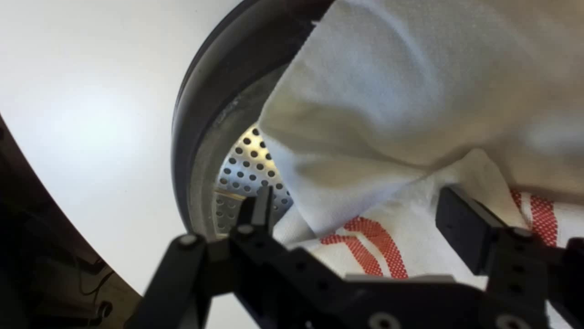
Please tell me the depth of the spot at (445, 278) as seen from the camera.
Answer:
About 10.1 centimeters.
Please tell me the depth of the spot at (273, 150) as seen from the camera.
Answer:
About 16.2 centimeters.
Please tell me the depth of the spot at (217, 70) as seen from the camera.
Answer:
About 19.6 centimeters.
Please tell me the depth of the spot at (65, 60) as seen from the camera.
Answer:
About 26.3 centimeters.
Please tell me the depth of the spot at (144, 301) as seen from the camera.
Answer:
About 8.6 centimeters.
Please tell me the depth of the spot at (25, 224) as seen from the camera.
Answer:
About 142.0 centimeters.
